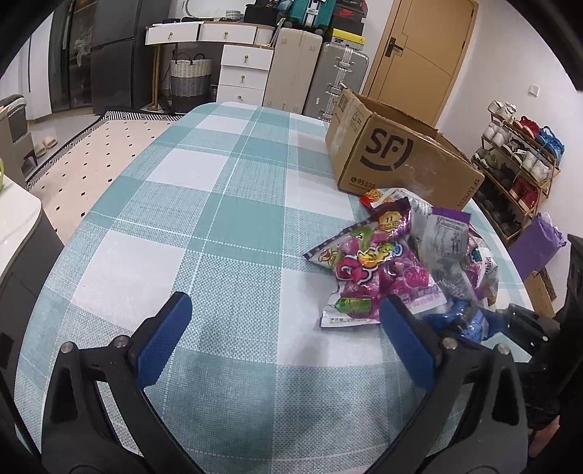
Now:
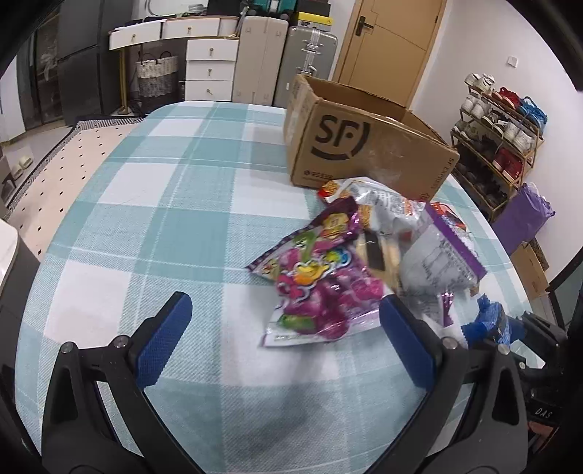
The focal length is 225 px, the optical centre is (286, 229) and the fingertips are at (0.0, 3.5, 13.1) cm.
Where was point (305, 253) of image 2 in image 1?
[363, 243]
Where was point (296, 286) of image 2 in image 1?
[361, 268]
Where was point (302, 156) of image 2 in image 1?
[351, 163]
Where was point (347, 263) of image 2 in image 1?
[399, 254]
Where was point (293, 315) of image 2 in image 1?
[351, 298]
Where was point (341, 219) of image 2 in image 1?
[395, 216]
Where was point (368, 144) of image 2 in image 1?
[410, 159]
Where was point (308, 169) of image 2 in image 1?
[355, 176]
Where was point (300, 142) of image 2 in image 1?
[351, 150]
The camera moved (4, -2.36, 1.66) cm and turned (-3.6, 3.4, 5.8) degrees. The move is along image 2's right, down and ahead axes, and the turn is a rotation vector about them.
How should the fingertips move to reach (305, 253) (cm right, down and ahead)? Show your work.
Match in image 1: (363, 243)
Lens distortion: too large to triangulate
Estimated depth ≈ 16.1 cm
Right of the camera = (x − centre x) × depth / focal length = (305 − 286) × 16.1 / 225 = 1.4 cm
Down from the camera = (y − centre y) × depth / focal length = (253 − 229) × 16.1 / 225 = 1.7 cm
From the fingertips = (right, down, depth) − fingertips = (1.4, 1.7, 16.1) − (0.0, 3.5, 13.1) = (1.4, -1.8, 3.0) cm
If I closed now, would that point be between the fingertips? no
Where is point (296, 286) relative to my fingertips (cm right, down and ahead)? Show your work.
Match in image 1: (361, 268)
Lens distortion: small
Without the rotation = (361, 268) rotated by (3.6, -3.4, -5.8) degrees = (349, 246)
Parallax in x = 349 − 296 = 53 px
Pixels from centre = 349 − 286 = 63 px
Depth = (focal length × move right − pixels from centre × move ahead) / parallax = (225 × 4 − 63 × 1.66) / 53 = (900 − 104.58) / 53 = 795.42 / 53 = 15.0 cm
Right of the camera = (x − centre x) × depth / focal length = (296 − 286) × 15.0 / 225 = 0.7 cm
Down from the camera = (y − centre y) × depth / focal length = (286 − 229) × 15.0 / 225 = 3.8 cm
From the fingertips = (right, down, depth) − fingertips = (0.7, 3.8, 15.0) − (0.0, 3.5, 13.1) = (0.7, 0.3, 1.9) cm
If I closed now, would that point be between the fingertips? no
